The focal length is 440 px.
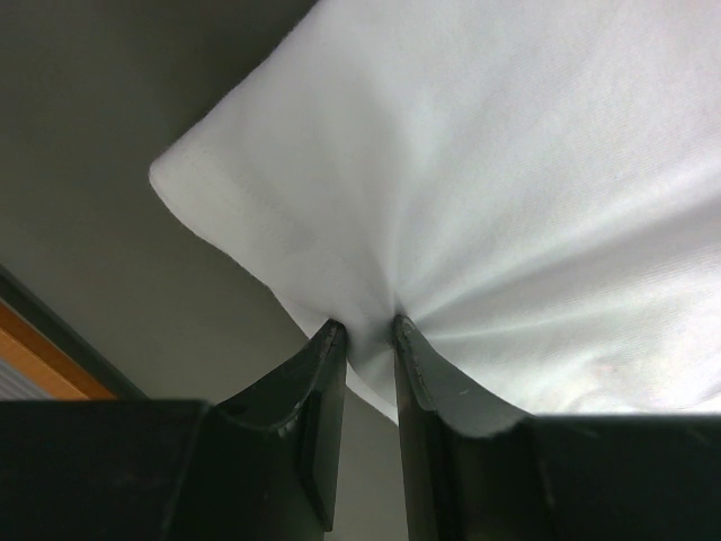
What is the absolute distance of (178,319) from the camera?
0.178 metres

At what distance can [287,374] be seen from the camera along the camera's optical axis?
94 millimetres

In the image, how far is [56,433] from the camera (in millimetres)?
33

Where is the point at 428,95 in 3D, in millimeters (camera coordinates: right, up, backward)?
(15, 42, -105)

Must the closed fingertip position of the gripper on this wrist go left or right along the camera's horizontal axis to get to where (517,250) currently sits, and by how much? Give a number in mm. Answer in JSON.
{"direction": "right", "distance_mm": 41}

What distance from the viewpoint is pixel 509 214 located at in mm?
116

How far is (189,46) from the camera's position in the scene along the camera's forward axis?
11.5cm

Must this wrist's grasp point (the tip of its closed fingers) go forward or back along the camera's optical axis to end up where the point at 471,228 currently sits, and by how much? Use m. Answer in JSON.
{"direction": "back", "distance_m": 0.029}

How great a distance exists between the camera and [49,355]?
191 mm

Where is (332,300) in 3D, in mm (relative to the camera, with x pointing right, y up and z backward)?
(-11, -10, -145)

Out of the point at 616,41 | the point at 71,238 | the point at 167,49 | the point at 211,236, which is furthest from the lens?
the point at 71,238

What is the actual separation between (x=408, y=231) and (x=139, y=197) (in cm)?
9.3

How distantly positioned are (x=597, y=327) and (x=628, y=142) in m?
0.056

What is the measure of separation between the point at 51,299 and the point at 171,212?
9.7 centimetres

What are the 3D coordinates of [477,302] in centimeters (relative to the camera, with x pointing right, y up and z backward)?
(3.4, -1.0, -13.4)

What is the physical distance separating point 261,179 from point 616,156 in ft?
0.307

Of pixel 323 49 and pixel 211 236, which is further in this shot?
pixel 211 236

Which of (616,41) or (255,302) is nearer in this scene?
(616,41)

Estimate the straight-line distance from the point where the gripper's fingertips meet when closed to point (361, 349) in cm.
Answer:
1.1

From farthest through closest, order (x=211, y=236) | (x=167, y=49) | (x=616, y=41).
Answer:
(x=211, y=236) → (x=167, y=49) → (x=616, y=41)

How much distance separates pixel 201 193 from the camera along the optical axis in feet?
0.440

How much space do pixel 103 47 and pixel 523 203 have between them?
0.123 m

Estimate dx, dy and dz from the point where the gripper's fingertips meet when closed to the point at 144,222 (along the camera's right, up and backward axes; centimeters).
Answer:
(-7.8, 3.6, -0.4)

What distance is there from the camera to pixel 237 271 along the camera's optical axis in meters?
0.155

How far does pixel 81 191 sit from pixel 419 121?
0.121m

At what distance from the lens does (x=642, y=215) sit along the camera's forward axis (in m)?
0.111
